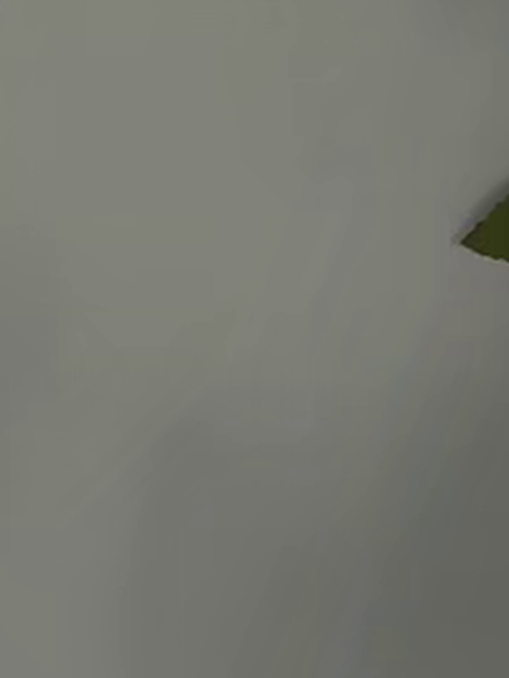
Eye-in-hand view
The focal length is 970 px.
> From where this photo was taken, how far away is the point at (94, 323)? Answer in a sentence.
From the lens, the point at (94, 323) is about 0.228 metres away.
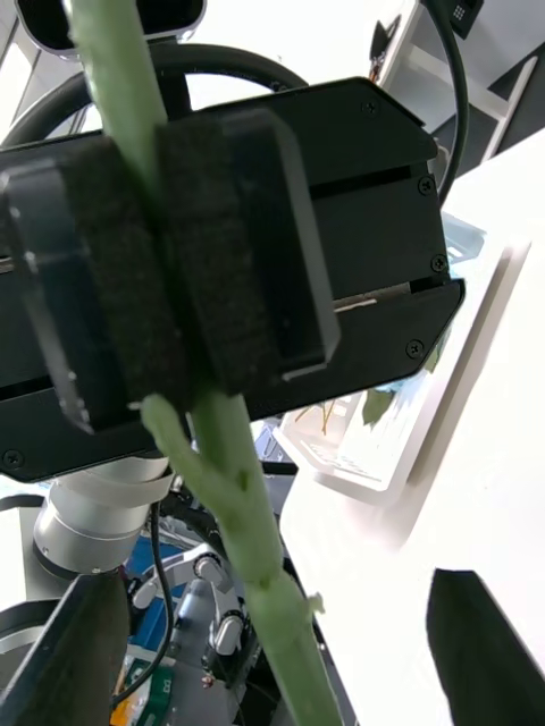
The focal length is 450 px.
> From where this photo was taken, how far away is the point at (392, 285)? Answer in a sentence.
From the lens, the point at (392, 285) is about 0.101 metres away.
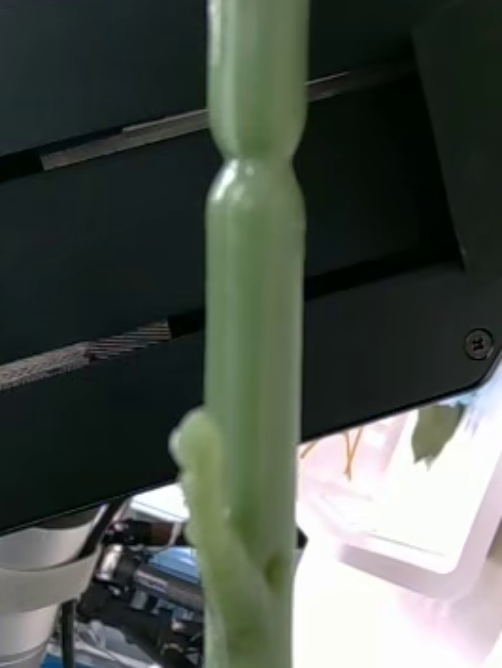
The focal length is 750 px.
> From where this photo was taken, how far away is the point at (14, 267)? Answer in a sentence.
From the lens, the point at (14, 267) is about 0.089 metres away.
